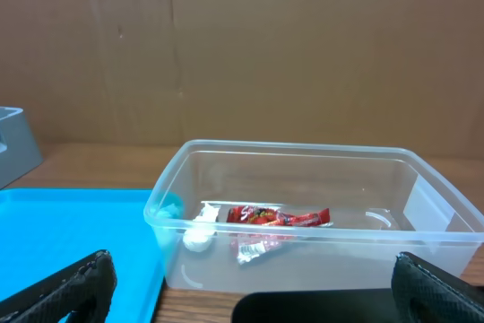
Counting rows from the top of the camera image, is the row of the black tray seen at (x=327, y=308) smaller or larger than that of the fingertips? larger
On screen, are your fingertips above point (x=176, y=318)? yes
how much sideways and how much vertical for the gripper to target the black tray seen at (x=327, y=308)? right by 6.7 centimetres / down by 15.5 centimetres
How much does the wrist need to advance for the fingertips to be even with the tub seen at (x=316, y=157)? ~30.7 centimetres
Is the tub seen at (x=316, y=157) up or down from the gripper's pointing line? down
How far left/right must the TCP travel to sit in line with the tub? right by 9.0 centimetres
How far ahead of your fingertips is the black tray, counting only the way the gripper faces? ~10.8 centimetres
